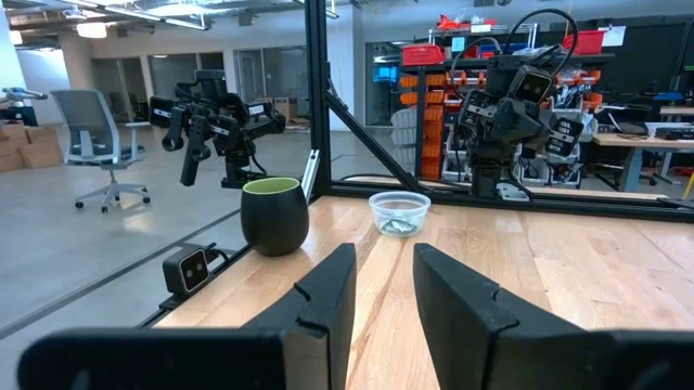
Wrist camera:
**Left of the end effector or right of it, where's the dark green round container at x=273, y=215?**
left

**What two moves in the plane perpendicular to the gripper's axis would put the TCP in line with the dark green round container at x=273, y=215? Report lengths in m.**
left 0.115, then down 0.137

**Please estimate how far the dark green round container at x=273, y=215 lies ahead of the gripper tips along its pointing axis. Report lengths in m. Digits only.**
0.351

